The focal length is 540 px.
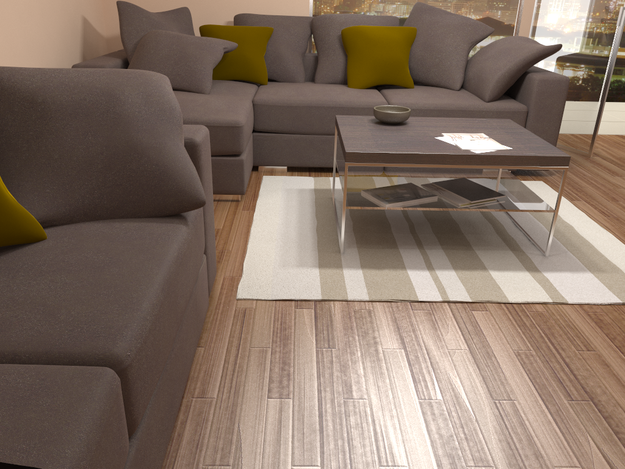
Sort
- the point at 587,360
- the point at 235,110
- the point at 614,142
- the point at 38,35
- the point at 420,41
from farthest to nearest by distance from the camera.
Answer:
1. the point at 614,142
2. the point at 420,41
3. the point at 38,35
4. the point at 235,110
5. the point at 587,360

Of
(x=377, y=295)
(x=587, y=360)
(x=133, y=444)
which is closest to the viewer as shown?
(x=133, y=444)

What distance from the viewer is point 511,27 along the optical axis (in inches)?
202

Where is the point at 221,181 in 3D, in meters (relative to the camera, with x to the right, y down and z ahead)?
(-0.58, -0.34, 3.46)

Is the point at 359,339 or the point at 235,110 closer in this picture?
the point at 359,339

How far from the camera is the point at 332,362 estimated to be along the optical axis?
79.8 inches

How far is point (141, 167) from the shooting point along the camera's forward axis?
1789 mm

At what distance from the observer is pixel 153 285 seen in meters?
1.43

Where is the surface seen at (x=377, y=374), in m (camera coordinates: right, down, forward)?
(0.24, 0.51, 1.97)

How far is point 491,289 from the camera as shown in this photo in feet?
8.35

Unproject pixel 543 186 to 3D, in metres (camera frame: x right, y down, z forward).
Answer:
(1.69, -0.35, 3.97)

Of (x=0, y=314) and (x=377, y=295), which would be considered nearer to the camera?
(x=0, y=314)

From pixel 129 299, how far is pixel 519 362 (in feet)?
4.81

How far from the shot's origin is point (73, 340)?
3.89 feet

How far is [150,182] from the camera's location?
70.7 inches

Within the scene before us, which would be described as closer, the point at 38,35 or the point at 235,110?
the point at 235,110

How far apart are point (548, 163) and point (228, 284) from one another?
1.67 meters

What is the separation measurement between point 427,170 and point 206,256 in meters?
1.71

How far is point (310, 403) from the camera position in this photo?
5.98 ft

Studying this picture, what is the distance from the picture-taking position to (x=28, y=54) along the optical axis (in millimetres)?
3622

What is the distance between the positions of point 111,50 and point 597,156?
15.0 ft

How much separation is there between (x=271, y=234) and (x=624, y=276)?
1834 millimetres

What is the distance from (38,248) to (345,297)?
1.33 metres
